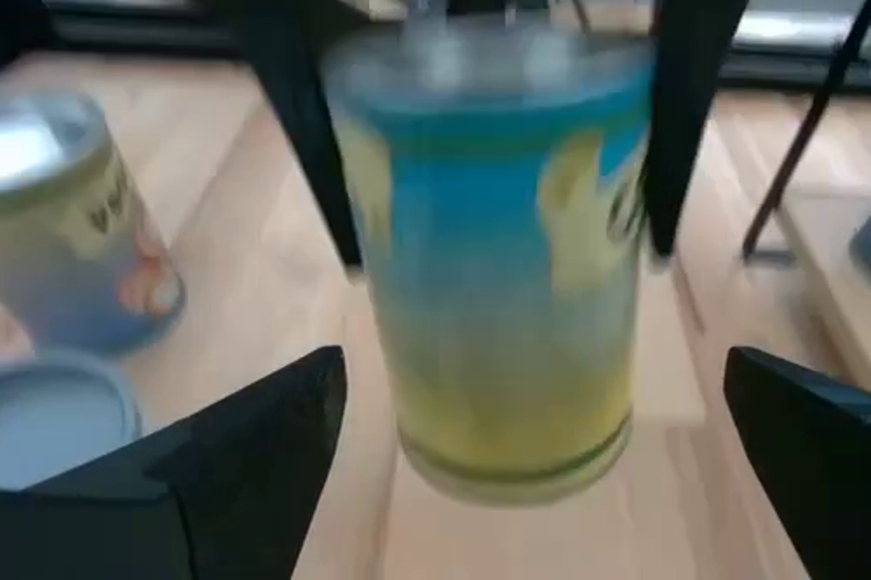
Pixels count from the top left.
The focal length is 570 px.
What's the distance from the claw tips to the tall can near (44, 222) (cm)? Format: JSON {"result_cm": 19.9}
